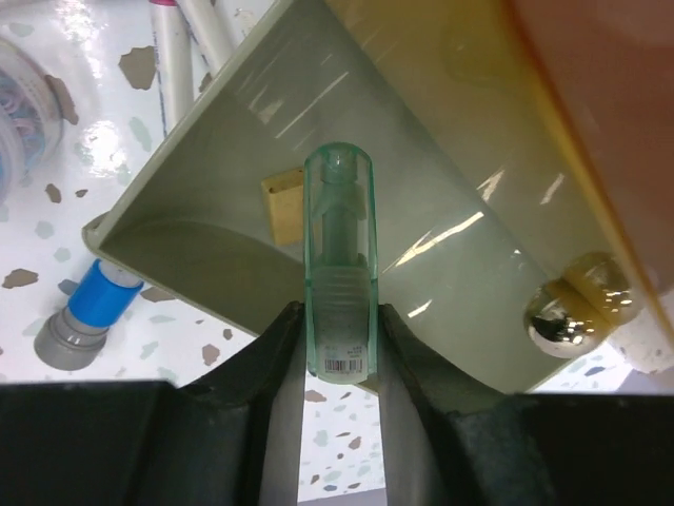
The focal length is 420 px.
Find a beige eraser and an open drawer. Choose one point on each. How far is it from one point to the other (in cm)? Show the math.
Beige eraser: at (281, 207), depth ~ 18.4 cm
Open drawer: at (211, 211), depth ~ 18.3 cm
Offset across the image ~ 3.1 cm
Depth offset = 18.4 - 18.3 = 0.1 cm
Total distance = sqrt(offset across the image**2 + depth offset**2) = sqrt(3.1**2 + 0.1**2) = 3.1 cm
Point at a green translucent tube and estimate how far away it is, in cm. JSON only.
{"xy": [339, 264], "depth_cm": 12.5}
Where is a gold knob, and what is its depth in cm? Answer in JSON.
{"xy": [574, 311], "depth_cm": 11.6}
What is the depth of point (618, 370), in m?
0.42
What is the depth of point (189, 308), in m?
0.26
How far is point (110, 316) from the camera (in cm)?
22.1
